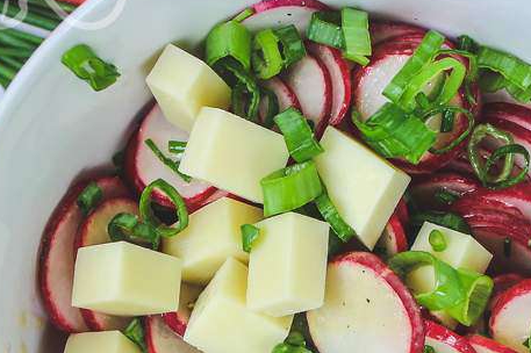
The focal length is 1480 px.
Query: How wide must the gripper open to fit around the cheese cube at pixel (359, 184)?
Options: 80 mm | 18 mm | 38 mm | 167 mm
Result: 18 mm
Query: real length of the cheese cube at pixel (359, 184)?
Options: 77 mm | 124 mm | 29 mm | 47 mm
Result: 29 mm
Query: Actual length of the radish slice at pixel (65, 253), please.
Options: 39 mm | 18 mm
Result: 39 mm
